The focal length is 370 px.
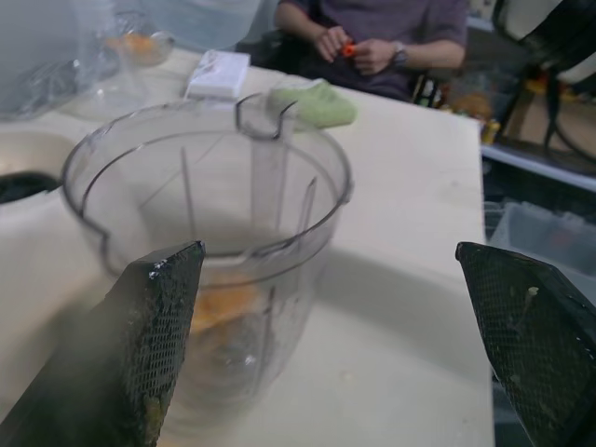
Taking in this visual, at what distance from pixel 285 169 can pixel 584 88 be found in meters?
0.19

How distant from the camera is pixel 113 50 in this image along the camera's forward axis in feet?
1.75

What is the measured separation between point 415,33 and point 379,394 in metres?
1.09

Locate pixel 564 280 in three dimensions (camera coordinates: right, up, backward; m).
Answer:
(0.052, -0.011, -0.069)

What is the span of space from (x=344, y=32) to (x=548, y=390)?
1.08 meters

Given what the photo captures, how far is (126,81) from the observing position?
584 millimetres

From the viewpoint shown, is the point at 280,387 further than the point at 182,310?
Yes

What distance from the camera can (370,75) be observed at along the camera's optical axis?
102.2 cm

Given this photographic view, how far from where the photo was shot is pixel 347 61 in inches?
40.11

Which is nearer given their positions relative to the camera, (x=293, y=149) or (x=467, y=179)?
(x=293, y=149)

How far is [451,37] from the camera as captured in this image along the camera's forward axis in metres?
1.03

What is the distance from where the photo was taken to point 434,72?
1.05 metres

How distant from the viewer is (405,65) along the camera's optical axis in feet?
3.31

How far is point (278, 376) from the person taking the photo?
274 mm

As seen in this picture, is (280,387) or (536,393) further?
(280,387)

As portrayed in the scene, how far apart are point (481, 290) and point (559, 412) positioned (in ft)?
0.10

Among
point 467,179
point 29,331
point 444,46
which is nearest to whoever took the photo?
point 29,331

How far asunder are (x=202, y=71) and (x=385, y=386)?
1.952 feet

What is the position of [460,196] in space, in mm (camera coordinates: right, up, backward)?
(222, 35, -486)

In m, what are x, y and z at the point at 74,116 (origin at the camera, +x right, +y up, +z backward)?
(-0.320, 0.156, -0.533)

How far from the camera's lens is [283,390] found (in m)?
0.27

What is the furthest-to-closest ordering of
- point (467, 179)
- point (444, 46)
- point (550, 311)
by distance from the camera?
point (444, 46) > point (467, 179) > point (550, 311)

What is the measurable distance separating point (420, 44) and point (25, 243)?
1.15m
